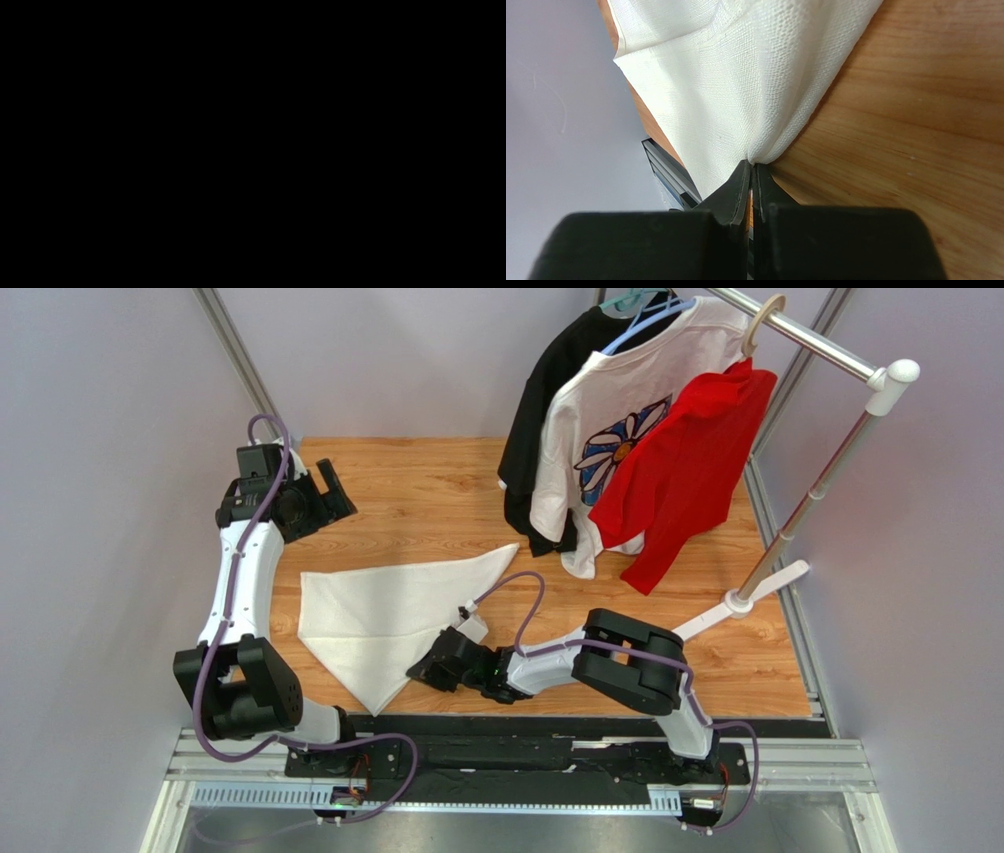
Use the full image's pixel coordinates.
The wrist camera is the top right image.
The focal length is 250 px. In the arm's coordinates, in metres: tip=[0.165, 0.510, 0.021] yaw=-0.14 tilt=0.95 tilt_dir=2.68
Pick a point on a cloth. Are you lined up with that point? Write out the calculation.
Cloth: pixel (740, 76)
Where the gripper would land, going straight down: (756, 164)
Gap right in the image ≈ -0.010 m
Gap up in the image ≈ 0.054 m
Image right, in the arm's axes = (cos(yaw), sin(yaw)) = (cos(-0.14), sin(-0.14)) = (0.990, -0.140)
Image up, in the arm's axes = (-sin(yaw), cos(yaw)) = (0.140, 0.990)
Move = gap right × image right + gap up × image up = -0.010 × (0.990, -0.140) + 0.054 × (0.140, 0.990) = (-0.002, 0.055) m
New position = tip + move = (0.165, 0.510) + (-0.002, 0.055) = (0.163, 0.565) m
Distance to move = √((-0.002)² + 0.055²) = 0.055 m
Lined up (within 0.02 m)? 0.055 ≥ 0.02, so no
